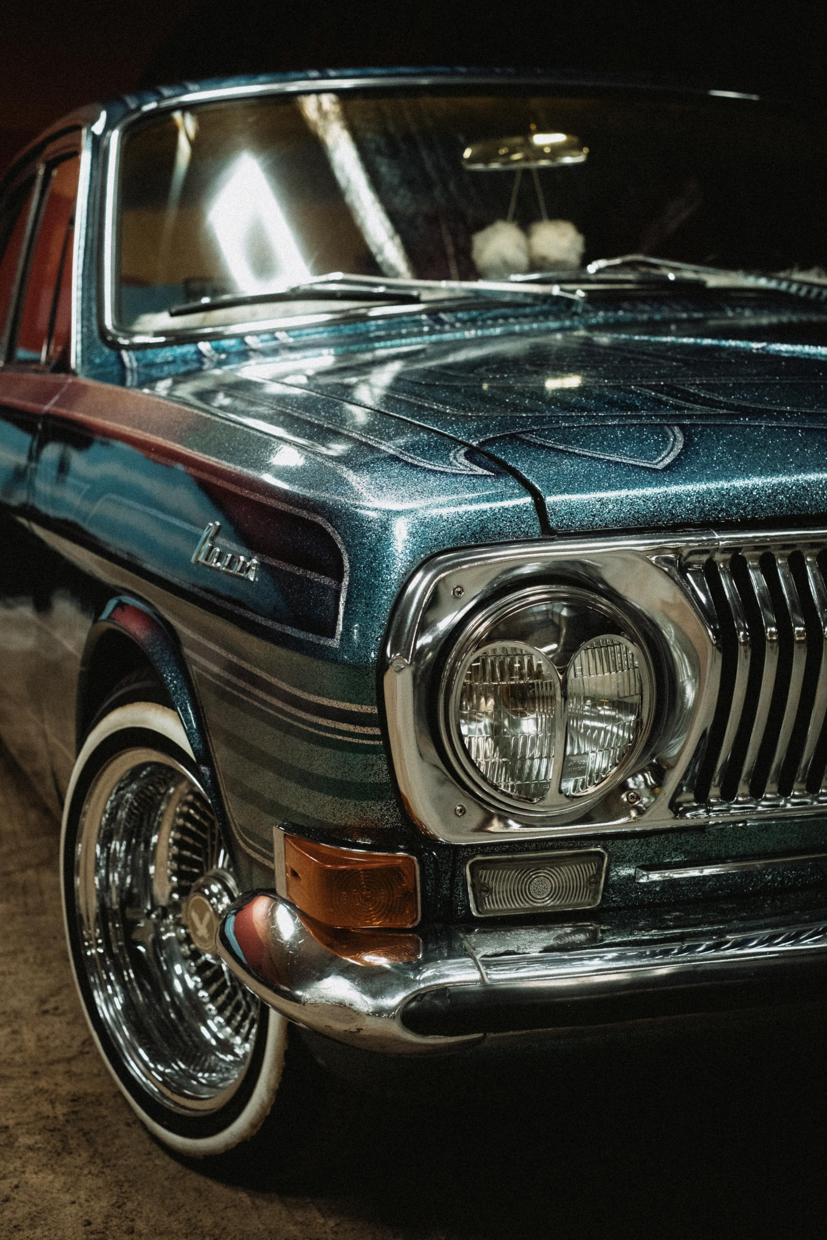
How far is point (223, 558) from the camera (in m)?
1.69
